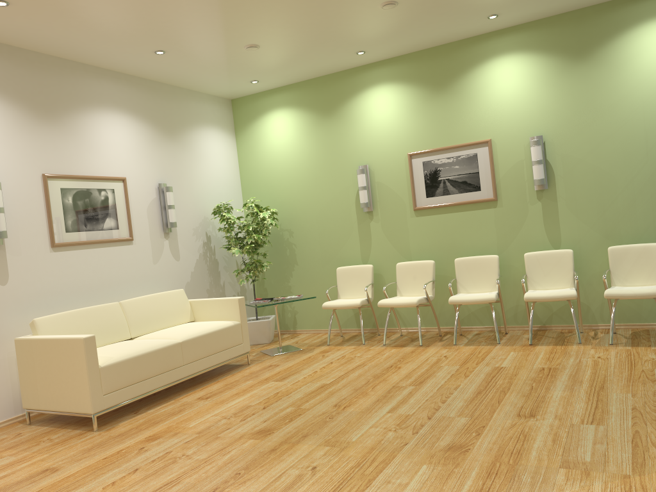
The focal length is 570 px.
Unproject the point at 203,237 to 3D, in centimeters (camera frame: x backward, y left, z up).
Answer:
(-727, 159, 11)

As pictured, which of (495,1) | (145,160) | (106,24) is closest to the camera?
(106,24)

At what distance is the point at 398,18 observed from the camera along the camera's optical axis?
5587 mm

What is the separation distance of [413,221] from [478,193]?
848mm

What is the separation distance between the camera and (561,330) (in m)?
6.13

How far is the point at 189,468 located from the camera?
346 cm

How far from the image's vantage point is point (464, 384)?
4.58 meters

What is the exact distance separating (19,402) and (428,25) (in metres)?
5.31

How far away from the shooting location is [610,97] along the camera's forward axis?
5.81 meters

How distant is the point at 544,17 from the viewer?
6.04m

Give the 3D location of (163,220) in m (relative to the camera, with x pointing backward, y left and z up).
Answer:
(-6.64, 1.92, 0.30)

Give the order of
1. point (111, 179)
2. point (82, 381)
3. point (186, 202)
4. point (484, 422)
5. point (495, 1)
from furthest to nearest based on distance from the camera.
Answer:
point (186, 202) → point (111, 179) → point (495, 1) → point (82, 381) → point (484, 422)

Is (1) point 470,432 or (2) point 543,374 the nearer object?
(1) point 470,432

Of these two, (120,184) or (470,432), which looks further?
(120,184)

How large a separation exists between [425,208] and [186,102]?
129 inches

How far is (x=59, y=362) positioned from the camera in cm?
452

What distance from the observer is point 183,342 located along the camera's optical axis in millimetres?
5316

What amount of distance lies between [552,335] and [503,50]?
3.14 m

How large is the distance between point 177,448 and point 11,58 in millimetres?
3838

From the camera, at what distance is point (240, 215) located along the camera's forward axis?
8.00 metres

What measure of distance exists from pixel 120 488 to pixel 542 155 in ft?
16.5

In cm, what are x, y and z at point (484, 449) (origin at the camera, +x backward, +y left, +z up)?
(-326, -90, -117)
